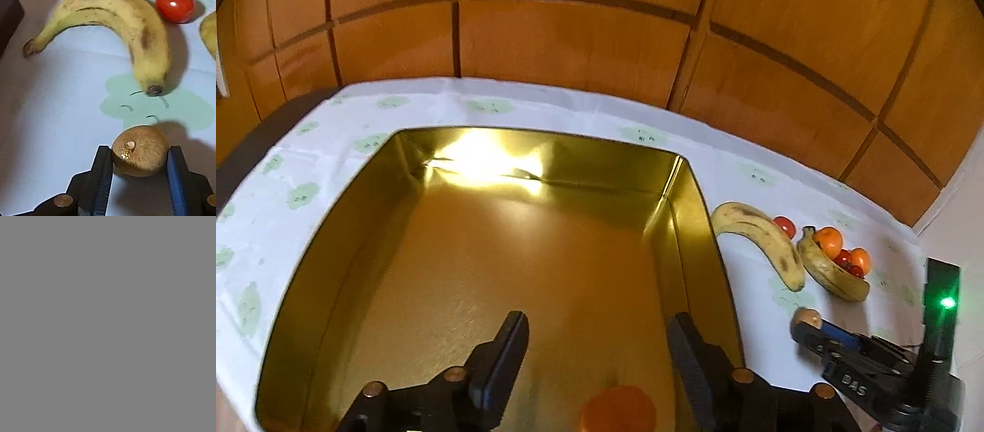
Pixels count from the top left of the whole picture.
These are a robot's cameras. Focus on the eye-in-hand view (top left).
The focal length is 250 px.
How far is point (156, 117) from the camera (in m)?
0.15
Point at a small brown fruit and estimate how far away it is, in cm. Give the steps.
Position in the image: (140, 155)
Opposite edges: (114, 156), (169, 146)
Size in the image = √((169 - 114)² + (156 - 146)²) = 56 px
Physical size ≈ 2.7 cm
Distance from the camera = focal length × physical size / size in the image = 250 × 2.7 / 56 = 12.1 cm
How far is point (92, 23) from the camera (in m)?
0.19
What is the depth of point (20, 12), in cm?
21.2
